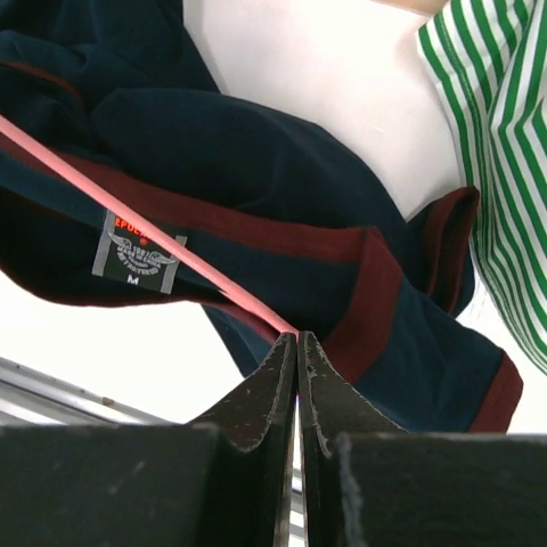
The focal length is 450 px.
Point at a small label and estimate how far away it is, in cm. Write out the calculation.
Pixel: (129, 259)
Edge pixels: (99, 242), (178, 263)
Apparent size = √((178 − 99)² + (263 − 242)²) = 82 px
Real size ≈ 4.0 cm
Distance from the camera = focal length × real size / apparent size = 450 × 4.0 / 82 = 22.0 cm
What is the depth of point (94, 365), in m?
0.337
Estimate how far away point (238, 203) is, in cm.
23.8
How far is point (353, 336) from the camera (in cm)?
19.9
